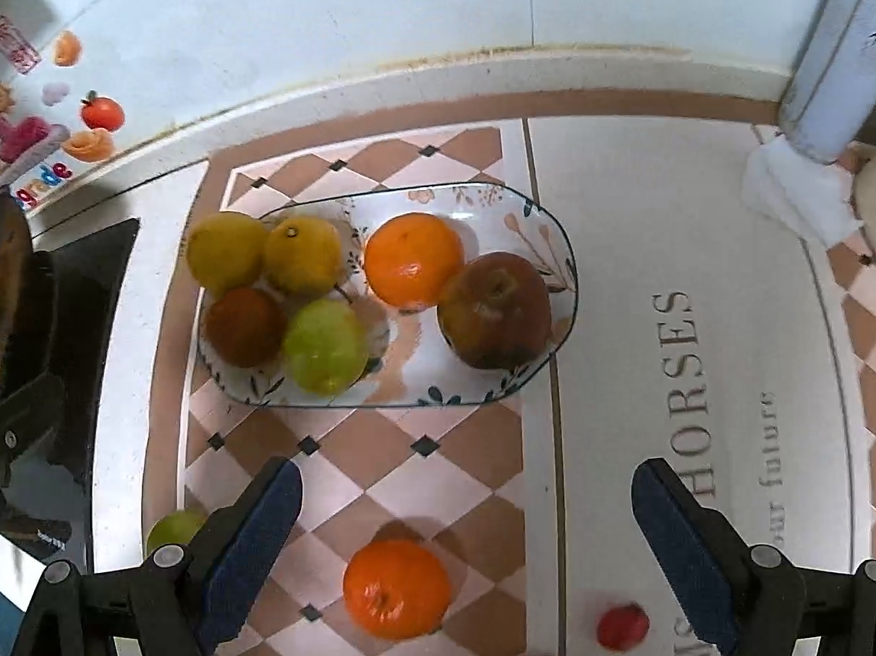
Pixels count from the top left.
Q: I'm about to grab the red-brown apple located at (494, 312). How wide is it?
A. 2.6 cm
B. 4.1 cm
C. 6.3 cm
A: C
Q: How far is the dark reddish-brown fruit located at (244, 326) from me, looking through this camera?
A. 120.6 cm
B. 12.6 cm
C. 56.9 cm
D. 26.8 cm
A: D
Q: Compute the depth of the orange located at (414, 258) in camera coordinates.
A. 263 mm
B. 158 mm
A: A
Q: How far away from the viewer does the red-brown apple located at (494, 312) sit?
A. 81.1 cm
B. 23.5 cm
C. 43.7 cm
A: B
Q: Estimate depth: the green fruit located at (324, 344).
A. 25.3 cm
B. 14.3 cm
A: A
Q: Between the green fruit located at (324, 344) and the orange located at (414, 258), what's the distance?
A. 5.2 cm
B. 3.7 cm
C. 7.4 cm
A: C
